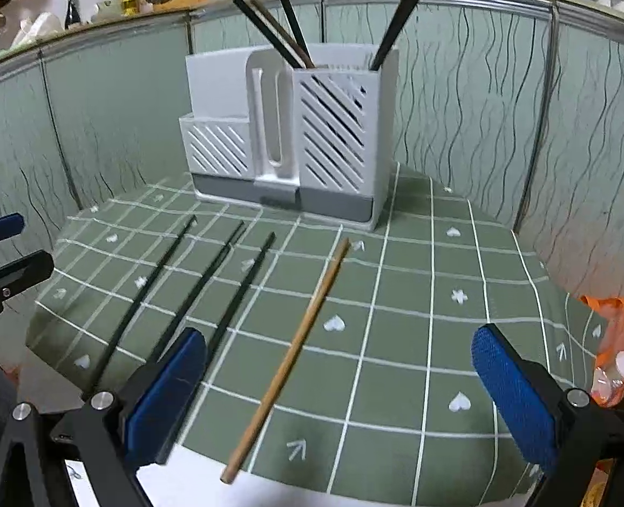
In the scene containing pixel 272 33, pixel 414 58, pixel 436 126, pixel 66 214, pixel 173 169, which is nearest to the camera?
pixel 272 33

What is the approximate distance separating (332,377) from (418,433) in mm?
69

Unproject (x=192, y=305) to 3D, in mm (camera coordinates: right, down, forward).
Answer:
(-103, 45, 270)

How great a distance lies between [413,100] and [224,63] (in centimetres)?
39.4

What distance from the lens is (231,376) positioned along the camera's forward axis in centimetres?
21.7

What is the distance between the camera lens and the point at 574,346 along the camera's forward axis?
223 mm

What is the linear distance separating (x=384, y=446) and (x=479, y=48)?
588 mm

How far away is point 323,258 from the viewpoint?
31.0 cm

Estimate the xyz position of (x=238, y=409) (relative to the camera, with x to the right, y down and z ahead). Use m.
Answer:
(-0.050, 0.102, 0.198)

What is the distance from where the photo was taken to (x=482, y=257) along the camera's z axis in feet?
0.977

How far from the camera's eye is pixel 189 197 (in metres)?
0.429

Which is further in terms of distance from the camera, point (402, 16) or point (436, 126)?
point (436, 126)

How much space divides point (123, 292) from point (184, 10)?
855 millimetres

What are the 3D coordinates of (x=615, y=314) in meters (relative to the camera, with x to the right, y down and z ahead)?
(0.563, 0.124, 0.418)

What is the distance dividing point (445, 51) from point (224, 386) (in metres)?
0.597

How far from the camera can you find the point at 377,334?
0.784ft

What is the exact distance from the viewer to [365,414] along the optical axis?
0.624 feet

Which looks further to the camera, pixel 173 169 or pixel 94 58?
pixel 173 169

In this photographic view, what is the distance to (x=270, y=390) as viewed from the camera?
0.206m

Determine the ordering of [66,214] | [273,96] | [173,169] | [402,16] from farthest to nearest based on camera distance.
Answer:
[173,169] > [66,214] > [273,96] > [402,16]

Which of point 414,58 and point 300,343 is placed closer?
point 300,343

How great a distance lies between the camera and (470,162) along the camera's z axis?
0.566 metres

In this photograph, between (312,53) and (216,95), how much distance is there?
0.388ft
